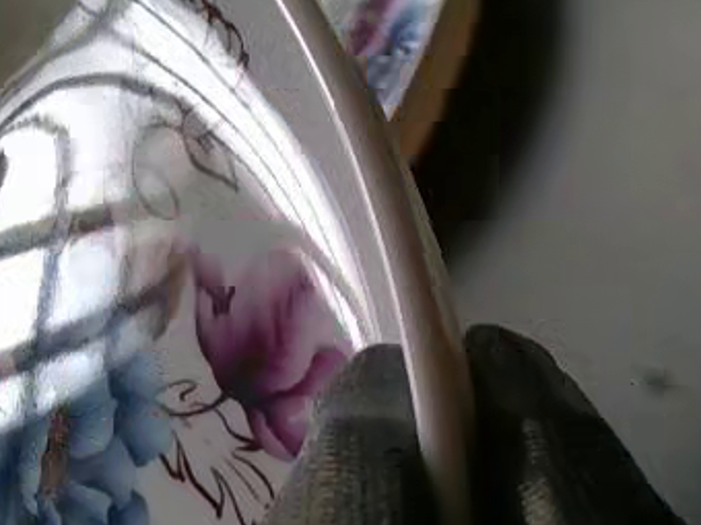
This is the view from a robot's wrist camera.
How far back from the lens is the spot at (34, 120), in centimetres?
Approx. 16.2 cm
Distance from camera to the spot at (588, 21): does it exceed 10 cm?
Yep
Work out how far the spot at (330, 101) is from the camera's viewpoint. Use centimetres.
Approx. 8.1 cm
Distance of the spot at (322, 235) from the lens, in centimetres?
Approx. 11.0 cm
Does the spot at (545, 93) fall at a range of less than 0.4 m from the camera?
Yep
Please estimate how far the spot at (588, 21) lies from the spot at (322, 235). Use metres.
Approx. 0.193 m
